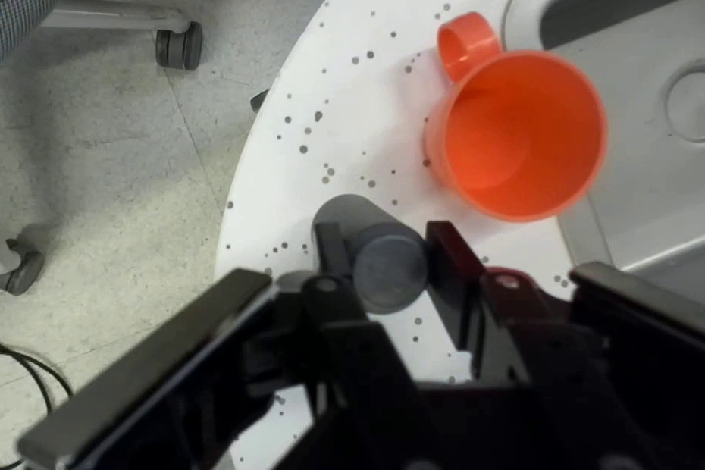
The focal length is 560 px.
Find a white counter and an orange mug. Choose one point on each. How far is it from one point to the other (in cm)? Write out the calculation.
White counter: pixel (353, 90), depth ~ 22.0 cm
Orange mug: pixel (520, 136), depth ~ 21.8 cm
Gap in the image plane ~ 6.8 cm
Depth gap = 22.0 - 21.8 = 0.2 cm
Straight-line distance = sqrt(gap in the image plane**2 + depth gap**2) = sqrt(6.8**2 + 0.2**2) = 6.8 cm
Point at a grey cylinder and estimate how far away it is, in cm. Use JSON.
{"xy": [390, 268], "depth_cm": 15.5}
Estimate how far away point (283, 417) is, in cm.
22.9
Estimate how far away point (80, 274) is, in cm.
77.2
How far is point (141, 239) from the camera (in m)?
0.77
